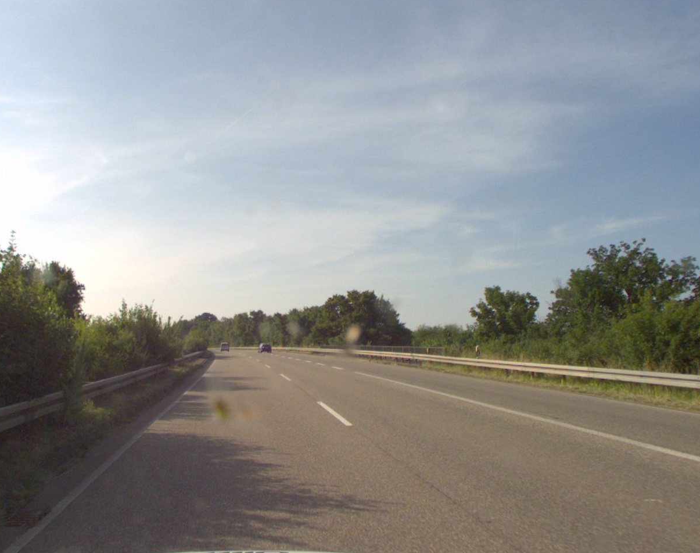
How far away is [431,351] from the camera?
35.7 metres

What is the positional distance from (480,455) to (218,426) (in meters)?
4.60

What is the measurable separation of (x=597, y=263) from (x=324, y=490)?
31219 millimetres

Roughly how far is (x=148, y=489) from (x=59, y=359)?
8.31 ft

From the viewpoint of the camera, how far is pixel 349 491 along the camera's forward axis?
18.4ft

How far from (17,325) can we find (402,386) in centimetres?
1422

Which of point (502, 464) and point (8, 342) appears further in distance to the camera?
point (502, 464)

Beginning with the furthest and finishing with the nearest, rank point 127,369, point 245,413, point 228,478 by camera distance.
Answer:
point 127,369 > point 245,413 > point 228,478

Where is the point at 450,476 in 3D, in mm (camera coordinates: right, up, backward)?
(1064, -2224, -6472)

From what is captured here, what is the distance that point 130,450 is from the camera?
7.41m

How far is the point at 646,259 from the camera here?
3185 centimetres

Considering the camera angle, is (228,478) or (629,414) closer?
(228,478)

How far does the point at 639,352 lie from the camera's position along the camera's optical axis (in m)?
21.4

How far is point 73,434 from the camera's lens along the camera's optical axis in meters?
7.53

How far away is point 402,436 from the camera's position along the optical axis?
905 cm

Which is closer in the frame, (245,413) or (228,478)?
(228,478)

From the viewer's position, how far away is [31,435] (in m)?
6.87

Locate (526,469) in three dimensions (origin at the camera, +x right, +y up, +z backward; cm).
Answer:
(197, -225, -692)

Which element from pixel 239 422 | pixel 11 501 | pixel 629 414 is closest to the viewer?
pixel 11 501

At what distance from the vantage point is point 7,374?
5.69m

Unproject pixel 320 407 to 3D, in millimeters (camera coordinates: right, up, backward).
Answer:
(-742, -2970, -12809)

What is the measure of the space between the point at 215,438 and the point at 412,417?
4.33 metres

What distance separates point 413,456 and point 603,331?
2048 cm
